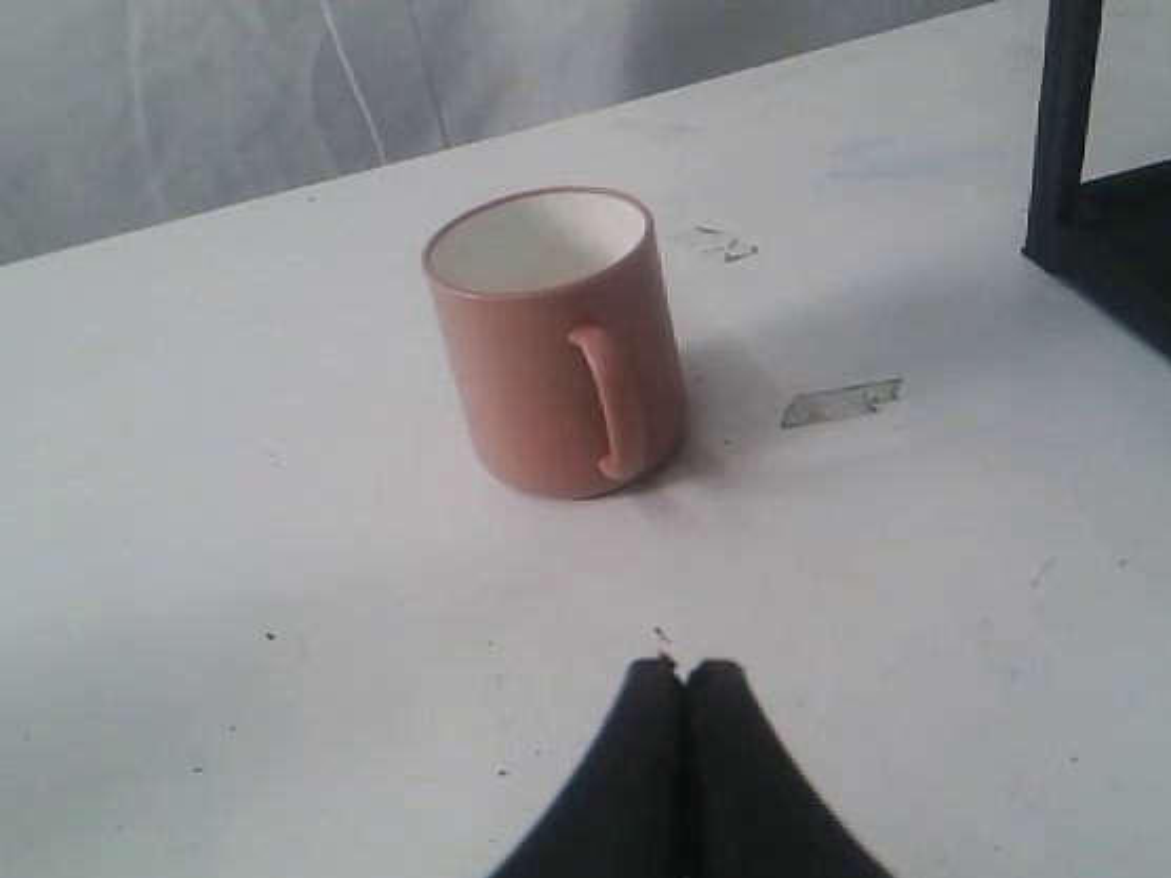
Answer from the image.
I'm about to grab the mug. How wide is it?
7.9 cm wide.

